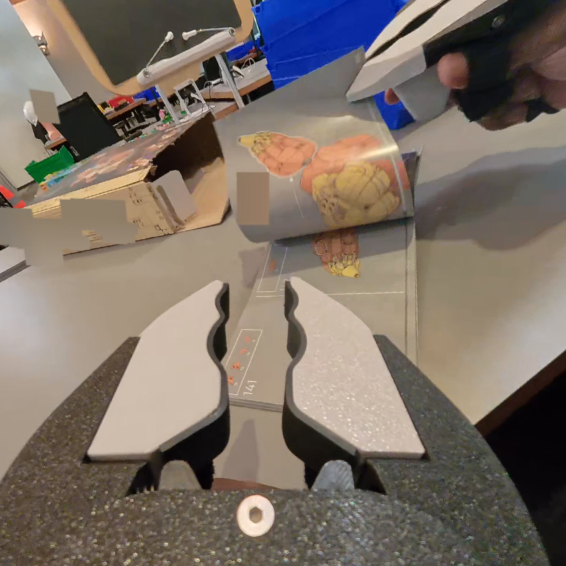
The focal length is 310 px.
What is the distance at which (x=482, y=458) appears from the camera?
0.062 m

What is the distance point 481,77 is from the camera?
0.216 meters

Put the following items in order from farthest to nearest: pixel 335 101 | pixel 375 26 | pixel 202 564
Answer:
pixel 375 26 → pixel 335 101 → pixel 202 564

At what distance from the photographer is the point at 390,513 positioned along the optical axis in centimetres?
4.9

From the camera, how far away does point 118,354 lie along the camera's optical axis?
0.083m

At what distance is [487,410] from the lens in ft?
0.502

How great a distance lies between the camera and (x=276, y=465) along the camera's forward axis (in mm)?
156

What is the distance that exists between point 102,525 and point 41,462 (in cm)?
2.3

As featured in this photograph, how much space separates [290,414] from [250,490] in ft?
0.074

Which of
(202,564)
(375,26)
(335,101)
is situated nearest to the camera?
(202,564)

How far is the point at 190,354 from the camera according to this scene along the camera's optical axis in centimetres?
8.4

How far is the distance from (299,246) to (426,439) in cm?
23.6

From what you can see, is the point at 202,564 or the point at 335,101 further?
the point at 335,101

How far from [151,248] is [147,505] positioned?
40.0 cm

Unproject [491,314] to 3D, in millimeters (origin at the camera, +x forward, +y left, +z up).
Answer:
(193, -123, -21)

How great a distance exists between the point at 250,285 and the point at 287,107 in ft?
0.484

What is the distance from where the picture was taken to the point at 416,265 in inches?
9.49

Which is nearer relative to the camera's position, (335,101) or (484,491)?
(484,491)

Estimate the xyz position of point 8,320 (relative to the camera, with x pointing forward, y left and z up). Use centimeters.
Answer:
(36.6, 35.5, -5.0)

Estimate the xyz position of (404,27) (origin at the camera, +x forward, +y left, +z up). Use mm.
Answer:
(233, -81, 172)

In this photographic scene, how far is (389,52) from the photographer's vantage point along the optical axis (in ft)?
0.745

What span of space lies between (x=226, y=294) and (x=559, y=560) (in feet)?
1.018
